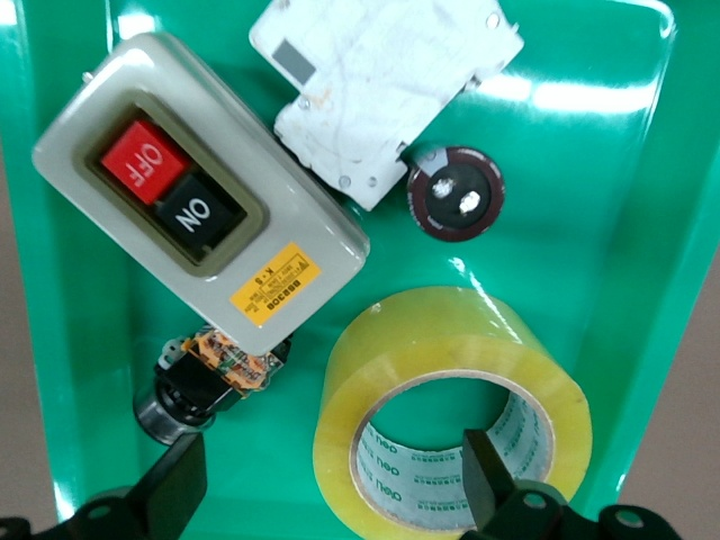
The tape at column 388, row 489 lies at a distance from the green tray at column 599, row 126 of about 7.1 inches.
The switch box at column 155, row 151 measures 2.3 inches across.
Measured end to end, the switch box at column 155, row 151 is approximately 3.7 inches.
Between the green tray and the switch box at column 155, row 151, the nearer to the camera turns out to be the switch box.
